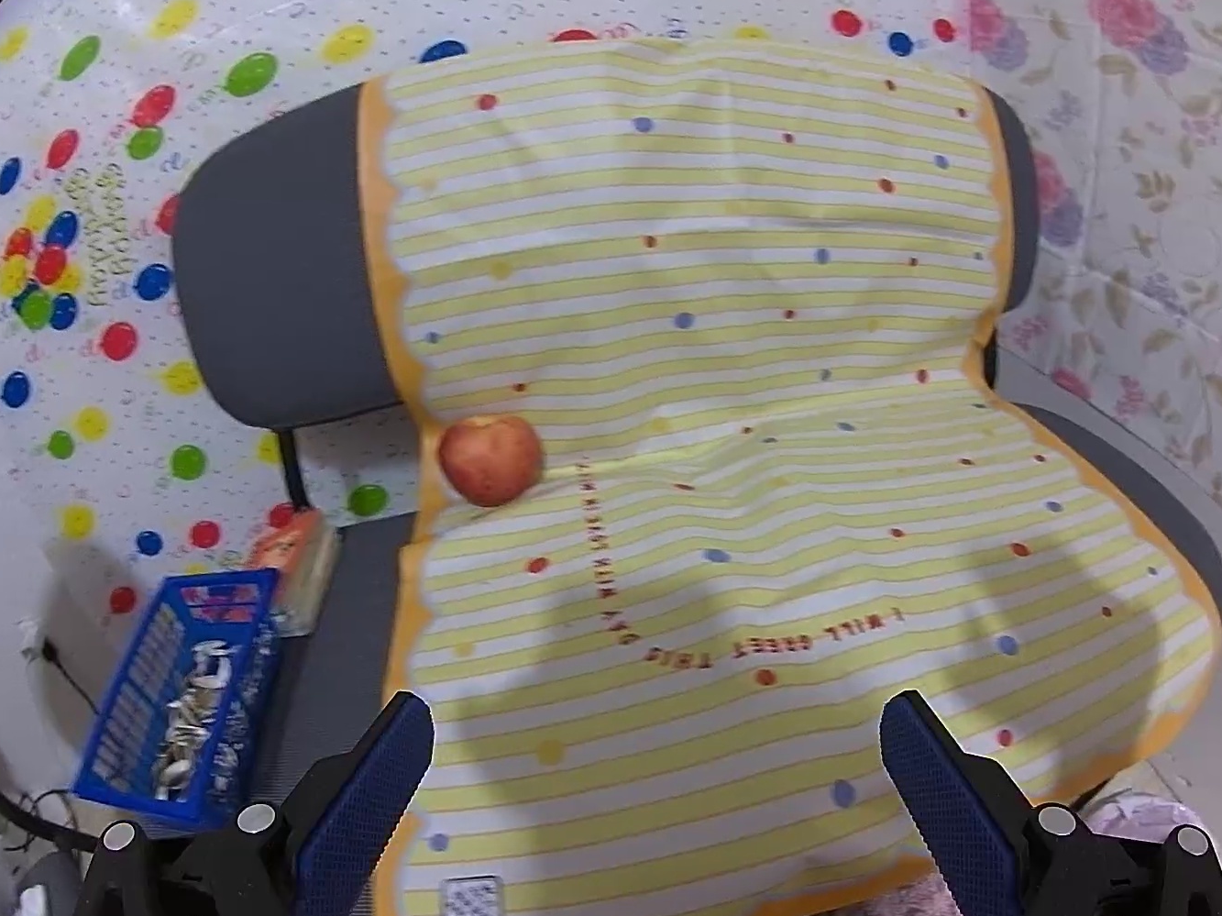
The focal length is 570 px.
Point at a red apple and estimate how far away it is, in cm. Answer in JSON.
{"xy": [490, 459], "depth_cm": 39.5}
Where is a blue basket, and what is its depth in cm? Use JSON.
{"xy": [181, 698], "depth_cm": 25.7}
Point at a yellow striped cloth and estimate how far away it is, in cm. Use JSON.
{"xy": [741, 487], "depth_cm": 41.3}
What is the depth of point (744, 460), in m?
0.44
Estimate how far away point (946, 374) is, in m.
0.53
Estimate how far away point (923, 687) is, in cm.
26.4
